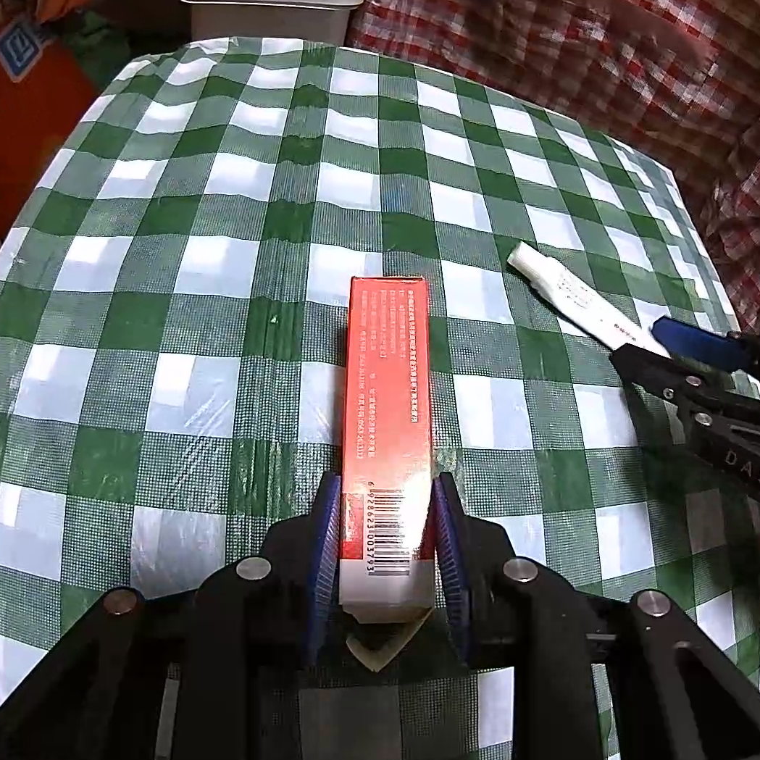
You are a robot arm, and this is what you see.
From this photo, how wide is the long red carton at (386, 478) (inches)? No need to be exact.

Approx. 1 inch.

